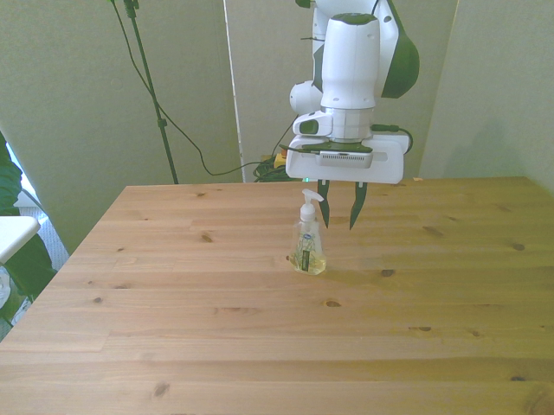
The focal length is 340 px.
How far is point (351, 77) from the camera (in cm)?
49.3
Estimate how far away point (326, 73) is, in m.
0.51
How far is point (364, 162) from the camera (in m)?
0.56
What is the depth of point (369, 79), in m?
0.50
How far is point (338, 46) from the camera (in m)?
0.48
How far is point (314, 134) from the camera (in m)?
0.55
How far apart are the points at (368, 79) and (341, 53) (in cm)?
5.5
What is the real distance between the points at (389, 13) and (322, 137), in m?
0.28
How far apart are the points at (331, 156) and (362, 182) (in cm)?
7.2
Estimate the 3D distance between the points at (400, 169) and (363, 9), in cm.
34.2
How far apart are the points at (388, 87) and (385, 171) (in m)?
0.15
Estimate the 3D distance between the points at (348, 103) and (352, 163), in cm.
10.5
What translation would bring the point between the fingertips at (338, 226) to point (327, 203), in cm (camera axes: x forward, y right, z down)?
-2.5, -2.5, -4.2
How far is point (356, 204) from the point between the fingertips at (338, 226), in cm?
5.9
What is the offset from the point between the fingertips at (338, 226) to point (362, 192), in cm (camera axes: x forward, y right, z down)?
-4.8, 3.2, -6.1
